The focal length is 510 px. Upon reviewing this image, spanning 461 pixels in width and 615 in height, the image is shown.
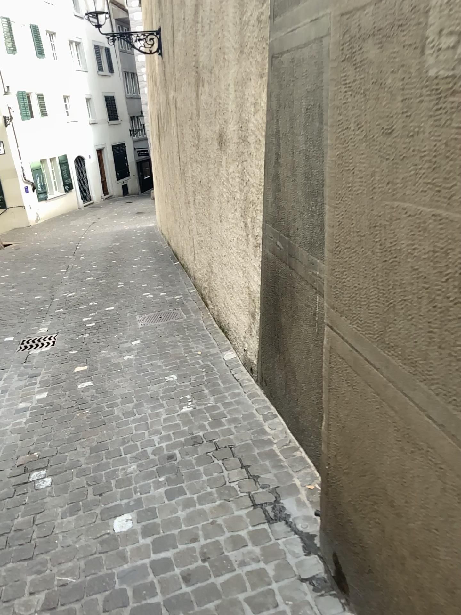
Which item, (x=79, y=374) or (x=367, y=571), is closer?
(x=367, y=571)

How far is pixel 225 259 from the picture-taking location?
403 centimetres

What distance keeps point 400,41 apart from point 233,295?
294cm

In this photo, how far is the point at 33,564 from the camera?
210 cm

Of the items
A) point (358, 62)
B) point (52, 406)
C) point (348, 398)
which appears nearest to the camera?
point (358, 62)

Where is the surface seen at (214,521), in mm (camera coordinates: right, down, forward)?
(-68, 954, 2209)

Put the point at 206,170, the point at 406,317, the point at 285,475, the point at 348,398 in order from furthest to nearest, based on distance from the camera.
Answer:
the point at 206,170
the point at 285,475
the point at 348,398
the point at 406,317

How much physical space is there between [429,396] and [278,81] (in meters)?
1.61

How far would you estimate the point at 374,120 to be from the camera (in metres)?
1.15

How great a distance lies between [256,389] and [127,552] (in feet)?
5.04

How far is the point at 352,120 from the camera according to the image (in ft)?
4.10

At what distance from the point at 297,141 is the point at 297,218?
0.32m

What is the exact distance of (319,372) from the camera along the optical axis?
2227 mm

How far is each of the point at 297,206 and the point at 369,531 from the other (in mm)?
1261

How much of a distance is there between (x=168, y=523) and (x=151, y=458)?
1.87 ft

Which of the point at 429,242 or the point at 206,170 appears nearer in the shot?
the point at 429,242

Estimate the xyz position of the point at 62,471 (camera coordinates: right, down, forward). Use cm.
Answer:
(-90, 92, 276)

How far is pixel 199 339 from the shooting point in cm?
471

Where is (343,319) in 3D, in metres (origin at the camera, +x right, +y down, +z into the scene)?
(0.33, 0.05, 1.48)

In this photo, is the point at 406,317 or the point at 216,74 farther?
the point at 216,74

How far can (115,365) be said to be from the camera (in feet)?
14.0

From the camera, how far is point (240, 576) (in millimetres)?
1895

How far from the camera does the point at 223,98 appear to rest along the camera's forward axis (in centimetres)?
368
